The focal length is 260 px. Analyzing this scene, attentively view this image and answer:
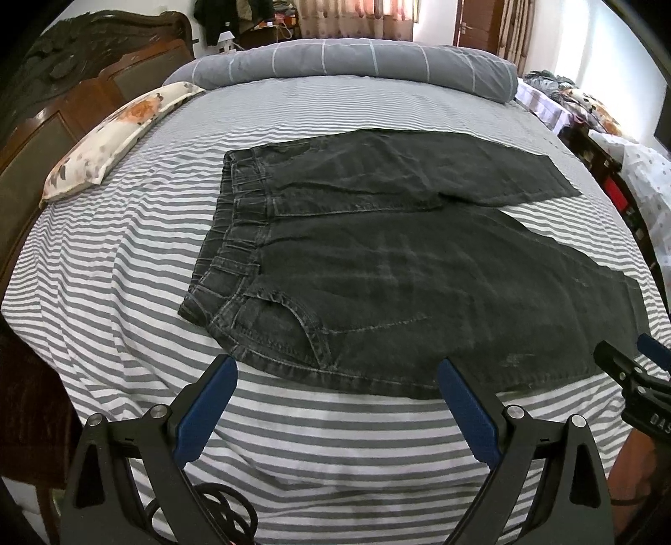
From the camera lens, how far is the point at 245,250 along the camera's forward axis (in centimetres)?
27.6

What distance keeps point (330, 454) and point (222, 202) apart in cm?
32.3

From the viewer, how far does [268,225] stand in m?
0.296

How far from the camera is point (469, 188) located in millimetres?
335

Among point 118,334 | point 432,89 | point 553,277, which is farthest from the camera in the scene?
point 432,89

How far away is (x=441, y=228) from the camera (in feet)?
0.963

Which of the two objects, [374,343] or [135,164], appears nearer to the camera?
[374,343]

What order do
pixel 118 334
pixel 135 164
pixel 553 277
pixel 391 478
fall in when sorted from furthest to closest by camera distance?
pixel 135 164
pixel 553 277
pixel 118 334
pixel 391 478

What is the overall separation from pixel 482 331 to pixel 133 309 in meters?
0.394

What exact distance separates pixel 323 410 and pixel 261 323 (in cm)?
9.7

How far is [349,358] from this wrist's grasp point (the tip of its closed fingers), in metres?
0.092

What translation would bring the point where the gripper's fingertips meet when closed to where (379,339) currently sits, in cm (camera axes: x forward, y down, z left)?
(9.4, 1.6, -3.8)

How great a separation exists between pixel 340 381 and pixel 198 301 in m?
0.161

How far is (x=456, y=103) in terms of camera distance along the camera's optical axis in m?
0.612

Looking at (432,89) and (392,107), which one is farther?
(432,89)

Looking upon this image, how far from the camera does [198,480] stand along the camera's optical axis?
0.157 m

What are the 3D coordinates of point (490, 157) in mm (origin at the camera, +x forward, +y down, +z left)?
(405, -250, -308)

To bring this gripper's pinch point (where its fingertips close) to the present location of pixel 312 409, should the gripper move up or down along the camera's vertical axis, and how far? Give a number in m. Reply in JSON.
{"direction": "down", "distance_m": 0.076}

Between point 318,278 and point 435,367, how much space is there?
0.141m

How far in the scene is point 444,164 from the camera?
373 mm

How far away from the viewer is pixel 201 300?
0.238 m

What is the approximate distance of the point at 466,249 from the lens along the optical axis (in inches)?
10.92

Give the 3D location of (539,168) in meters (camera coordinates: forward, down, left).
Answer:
(0.420, -0.266, -0.474)

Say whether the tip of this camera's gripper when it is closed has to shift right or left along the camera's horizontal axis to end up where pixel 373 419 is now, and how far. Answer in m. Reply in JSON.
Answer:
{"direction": "right", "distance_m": 0.032}

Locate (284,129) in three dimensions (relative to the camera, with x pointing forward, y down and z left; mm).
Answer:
(448, -309, 107)

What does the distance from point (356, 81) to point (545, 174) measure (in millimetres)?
657

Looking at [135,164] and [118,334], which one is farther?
[135,164]
